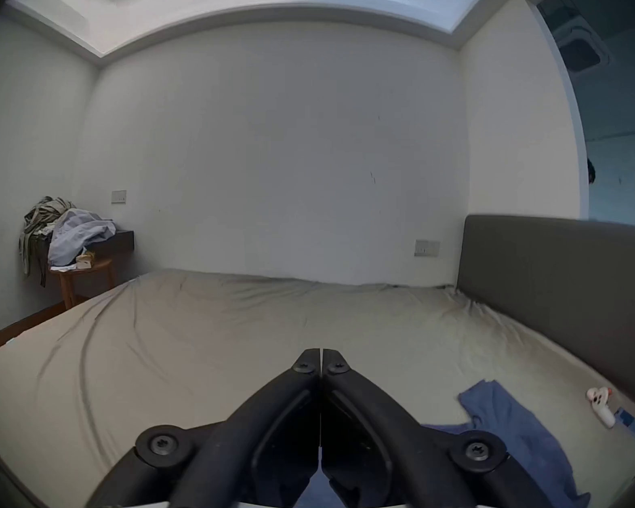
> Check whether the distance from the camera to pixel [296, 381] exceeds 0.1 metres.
no
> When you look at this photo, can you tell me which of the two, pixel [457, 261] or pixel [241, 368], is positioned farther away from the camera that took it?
pixel [457, 261]
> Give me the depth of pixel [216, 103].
1.175 metres
